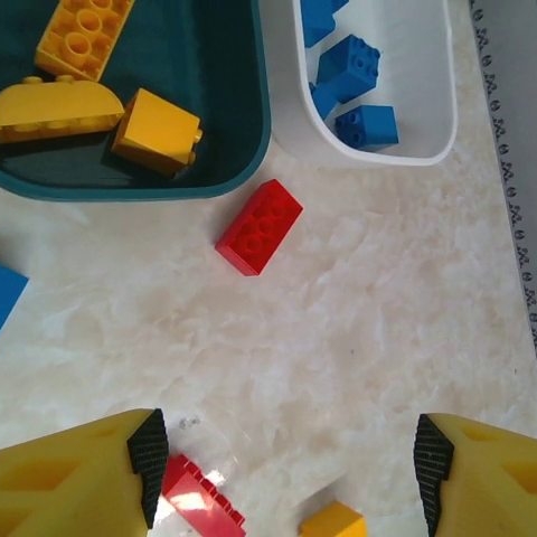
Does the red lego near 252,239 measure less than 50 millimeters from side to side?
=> yes
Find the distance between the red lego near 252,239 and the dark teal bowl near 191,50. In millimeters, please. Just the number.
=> 136
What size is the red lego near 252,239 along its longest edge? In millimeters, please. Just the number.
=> 65
